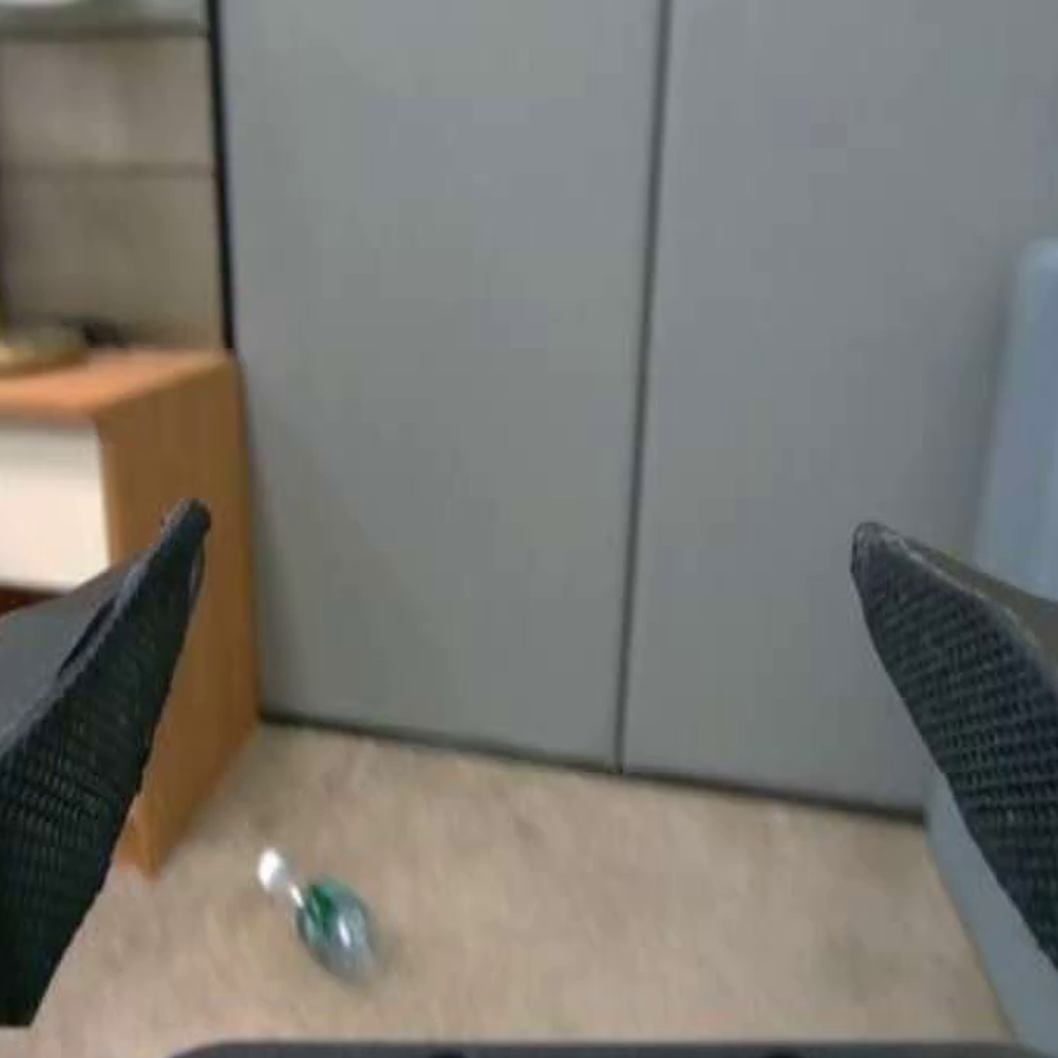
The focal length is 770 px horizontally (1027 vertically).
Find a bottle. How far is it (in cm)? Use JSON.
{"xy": [326, 919], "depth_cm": 74.3}
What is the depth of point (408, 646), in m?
1.07
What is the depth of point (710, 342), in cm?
89.5
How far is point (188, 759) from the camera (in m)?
0.94
